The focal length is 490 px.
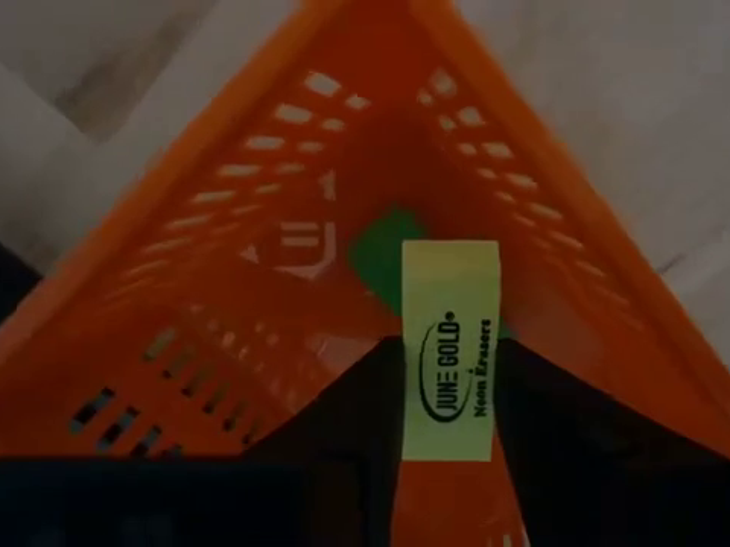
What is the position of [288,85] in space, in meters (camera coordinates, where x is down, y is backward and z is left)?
(-0.030, -0.079, 0.012)

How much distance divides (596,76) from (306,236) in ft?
0.27

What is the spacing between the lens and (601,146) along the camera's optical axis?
0.12 metres

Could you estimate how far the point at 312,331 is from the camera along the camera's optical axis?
0.14 m

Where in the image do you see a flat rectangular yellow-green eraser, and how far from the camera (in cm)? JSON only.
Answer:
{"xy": [450, 353], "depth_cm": 10.2}

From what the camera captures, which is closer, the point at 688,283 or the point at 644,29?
the point at 644,29

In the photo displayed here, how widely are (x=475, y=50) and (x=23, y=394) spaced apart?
0.11 meters

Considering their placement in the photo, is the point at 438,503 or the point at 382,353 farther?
the point at 438,503

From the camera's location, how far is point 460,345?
10.2 cm

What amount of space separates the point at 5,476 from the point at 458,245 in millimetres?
78

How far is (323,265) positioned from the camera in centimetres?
13.7

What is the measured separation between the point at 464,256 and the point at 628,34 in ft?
0.23

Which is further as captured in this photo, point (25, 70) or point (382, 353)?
point (25, 70)

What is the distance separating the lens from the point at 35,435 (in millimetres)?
105

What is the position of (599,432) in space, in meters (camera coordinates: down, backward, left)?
(0.021, -0.062, -0.031)

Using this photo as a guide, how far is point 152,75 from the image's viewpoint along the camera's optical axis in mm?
126

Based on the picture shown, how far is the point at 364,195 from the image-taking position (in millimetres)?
129

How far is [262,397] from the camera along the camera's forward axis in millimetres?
150

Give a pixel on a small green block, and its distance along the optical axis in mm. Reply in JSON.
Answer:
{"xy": [379, 257], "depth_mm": 132}
